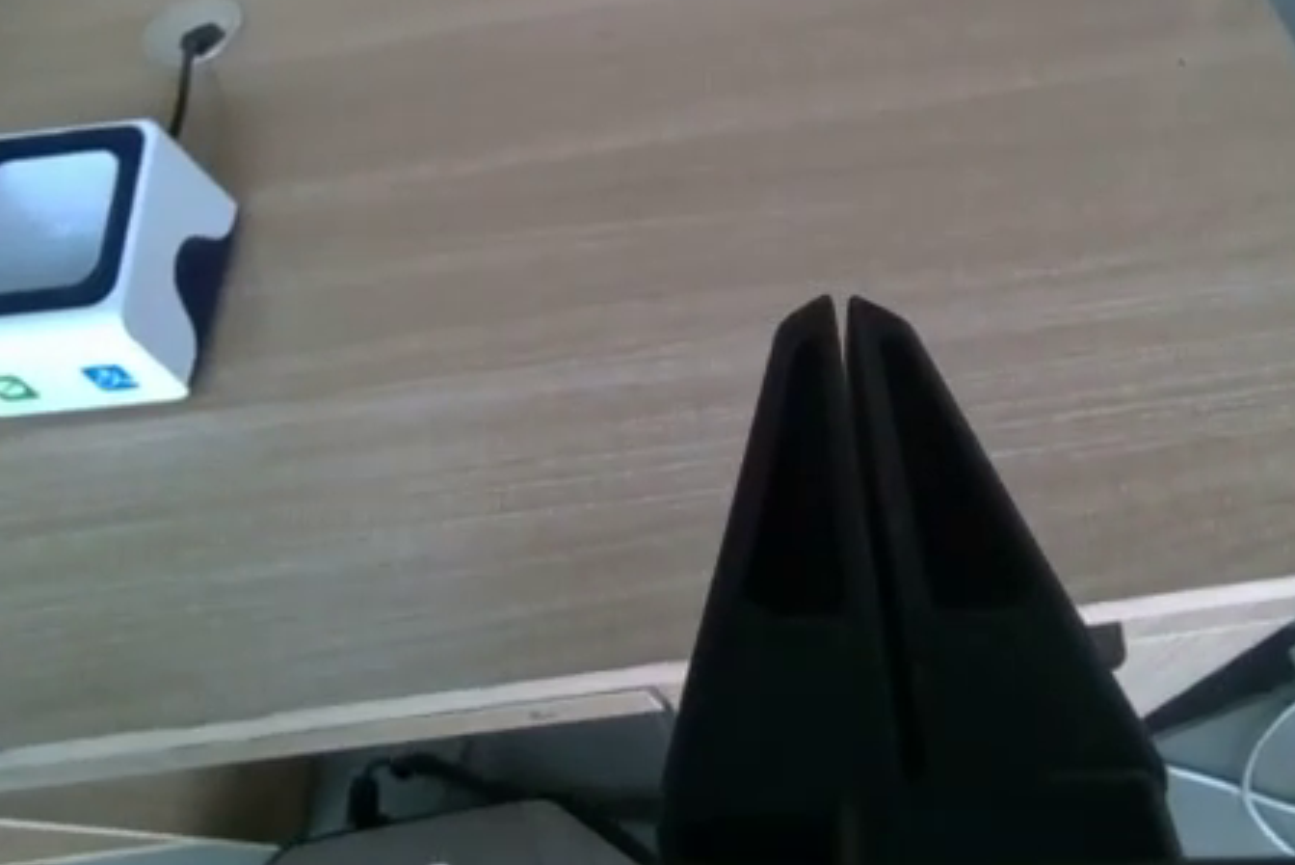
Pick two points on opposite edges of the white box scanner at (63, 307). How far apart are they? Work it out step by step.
Real size ≈ 12.4 cm
Edge pixels: (33, 412), (118, 123)
Size in the image = √((118 - 33)² + (412 - 123)²) = 301 px
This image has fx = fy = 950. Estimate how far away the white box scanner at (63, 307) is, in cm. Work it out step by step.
Distance = focal length · real size / size in the image = 950 · 12.4 / 301 = 39.1 cm
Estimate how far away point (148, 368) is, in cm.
37.5
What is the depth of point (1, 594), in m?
0.352
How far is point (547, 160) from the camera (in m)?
0.439
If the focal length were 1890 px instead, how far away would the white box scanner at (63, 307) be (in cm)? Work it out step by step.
Distance = focal length · real size / size in the image = 1890 · 12.4 / 301 = 77.9 cm
